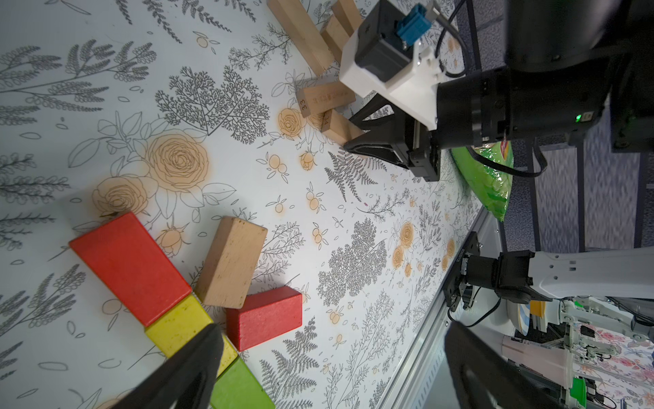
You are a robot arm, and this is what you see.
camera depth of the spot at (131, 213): 13.2 cm
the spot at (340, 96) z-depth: 26.2 cm
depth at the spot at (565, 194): 59.7 cm
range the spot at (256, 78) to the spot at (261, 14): 5.7 cm
